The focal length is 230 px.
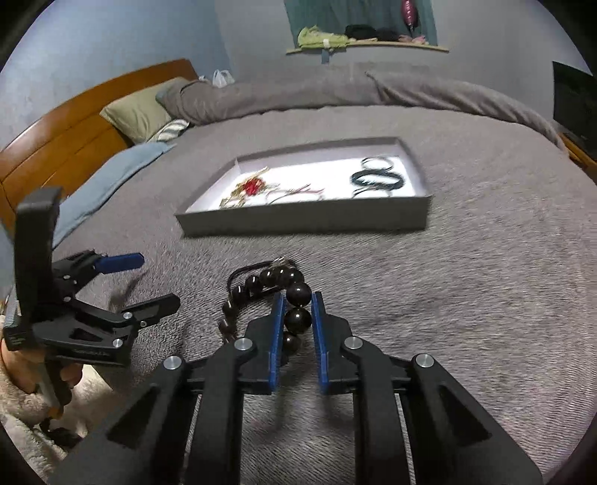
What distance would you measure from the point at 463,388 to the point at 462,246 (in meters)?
0.16

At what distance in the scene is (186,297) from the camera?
0.649 ft

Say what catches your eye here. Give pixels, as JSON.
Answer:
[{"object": "wooden headboard", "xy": [75, 137]}]

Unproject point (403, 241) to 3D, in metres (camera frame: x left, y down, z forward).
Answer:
(-0.096, -0.003, 0.190)

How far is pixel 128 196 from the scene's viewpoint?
518mm

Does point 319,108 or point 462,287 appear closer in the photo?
point 462,287

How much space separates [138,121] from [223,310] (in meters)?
1.28

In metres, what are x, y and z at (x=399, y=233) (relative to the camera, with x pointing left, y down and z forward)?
(-0.097, -0.010, 0.199)

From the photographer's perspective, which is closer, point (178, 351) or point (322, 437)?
point (322, 437)

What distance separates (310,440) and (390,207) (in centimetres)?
19.3

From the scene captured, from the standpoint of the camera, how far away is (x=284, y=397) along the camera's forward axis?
0.13 meters

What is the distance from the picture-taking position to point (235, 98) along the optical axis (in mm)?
870

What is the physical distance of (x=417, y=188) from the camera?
0.23 m

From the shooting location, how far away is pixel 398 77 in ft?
1.93

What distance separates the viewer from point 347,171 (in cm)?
31.7

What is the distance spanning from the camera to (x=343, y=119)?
1.813 feet

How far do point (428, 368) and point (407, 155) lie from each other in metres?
0.29

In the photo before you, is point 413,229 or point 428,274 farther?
point 413,229
